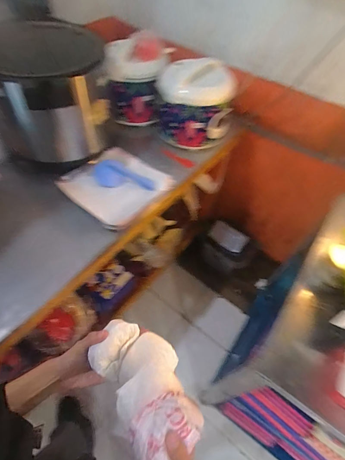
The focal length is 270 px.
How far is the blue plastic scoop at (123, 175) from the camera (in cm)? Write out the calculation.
Edge pixels: (92, 176), (152, 181)
Physical size ~ 19.0 cm
Apparent size = sqrt((152 - 92)**2 + (181 - 176)**2) = 60 px
Depth = focal length * physical size / apparent size = 270 * 19.0 / 60 = 85.5 cm
